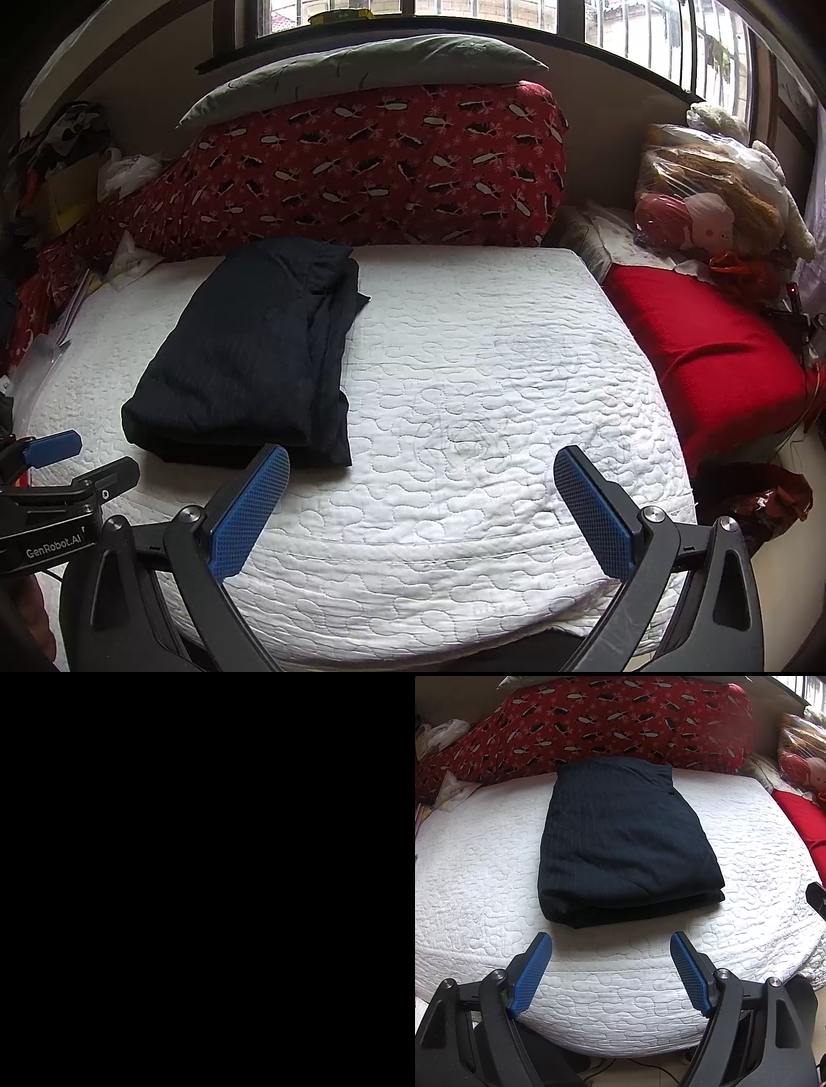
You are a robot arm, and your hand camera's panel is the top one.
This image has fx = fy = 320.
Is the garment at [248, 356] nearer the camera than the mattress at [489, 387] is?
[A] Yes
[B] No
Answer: [A] Yes
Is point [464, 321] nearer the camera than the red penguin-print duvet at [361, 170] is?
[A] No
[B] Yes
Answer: [B] Yes
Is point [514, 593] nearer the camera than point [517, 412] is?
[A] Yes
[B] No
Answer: [A] Yes
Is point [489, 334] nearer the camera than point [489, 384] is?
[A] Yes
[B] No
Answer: [B] No
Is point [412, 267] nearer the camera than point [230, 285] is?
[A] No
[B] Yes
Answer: [A] No
